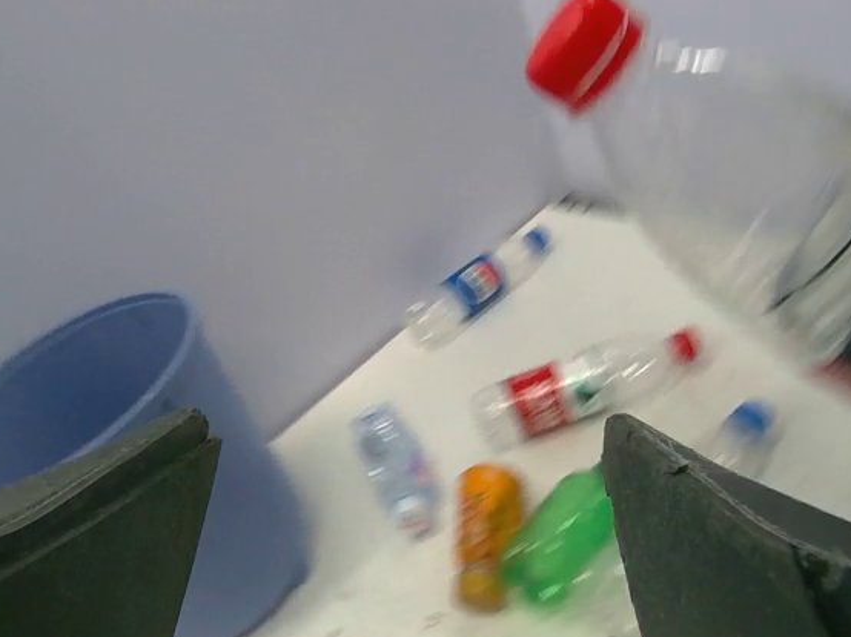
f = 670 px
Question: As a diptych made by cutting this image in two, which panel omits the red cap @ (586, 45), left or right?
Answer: left

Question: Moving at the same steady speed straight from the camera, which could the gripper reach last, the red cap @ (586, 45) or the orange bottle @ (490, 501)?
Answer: the orange bottle

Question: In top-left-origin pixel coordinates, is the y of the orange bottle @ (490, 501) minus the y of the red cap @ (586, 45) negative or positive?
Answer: positive

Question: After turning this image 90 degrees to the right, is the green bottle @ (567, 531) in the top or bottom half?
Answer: bottom

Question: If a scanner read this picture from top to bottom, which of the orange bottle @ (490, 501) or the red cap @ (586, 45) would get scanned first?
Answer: the red cap

